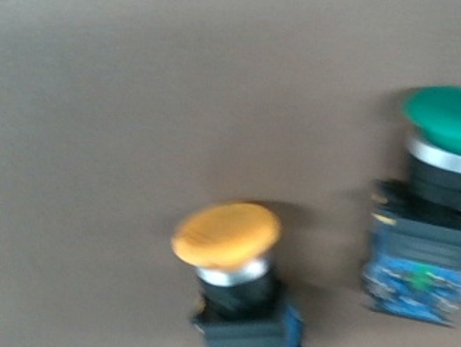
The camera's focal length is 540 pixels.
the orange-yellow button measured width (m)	0.04
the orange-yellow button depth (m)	0.19
